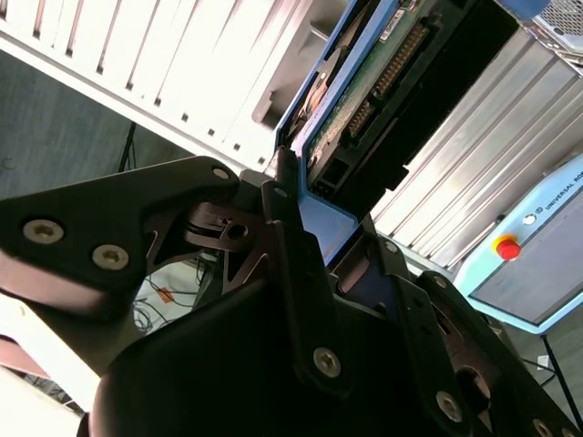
Q: So is pixel (439,423) further from the camera than 16 cm, would you say? Return a boolean.
A: false
Q: Where along the depth axis is pixel (320,75), counting from the camera? Tell me briefly.
A: Somewhere near 20.8 cm.
Q: So how far is pixel (119,285) from pixel (25,197)? Tell me briefly.
A: It's about 2.8 cm.
Q: Quick check: how far is pixel (320,75) from pixel (217,126)? Tell me briefly.
A: 31.3 cm or so.
